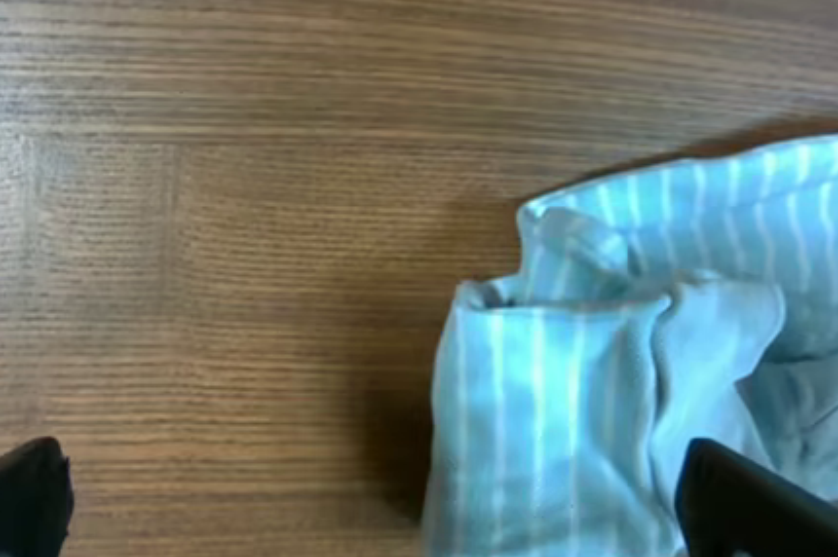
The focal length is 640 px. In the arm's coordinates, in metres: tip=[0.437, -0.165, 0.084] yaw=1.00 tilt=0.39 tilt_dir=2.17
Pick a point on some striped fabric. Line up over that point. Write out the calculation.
Striped fabric: pixel (792, 256)
Going straight down, the gripper lands at: (325, 328)
Error right in the picture ≈ 0.147 m
Error up in the picture ≈ 0.022 m
Picture right, in the arm's axes = (cos(yaw), sin(yaw)) = (cos(1.00), sin(1.00)) = (0.540, 0.841)
Picture up, in the arm's axes = (-sin(yaw), cos(yaw)) = (-0.841, 0.540)
Move = error right × picture right + error up × picture up = 0.147 × (0.540, 0.841) + 0.022 × (-0.841, 0.540) = (0.061, 0.136) m
Goal = tip + move = (0.437, -0.165) + (0.061, 0.136) = (0.498, -0.029) m
Length of the move = √(0.061² + 0.136²) = 0.149 m
Already lined up (within 0.02 m)? 0.149 ≥ 0.02, so no
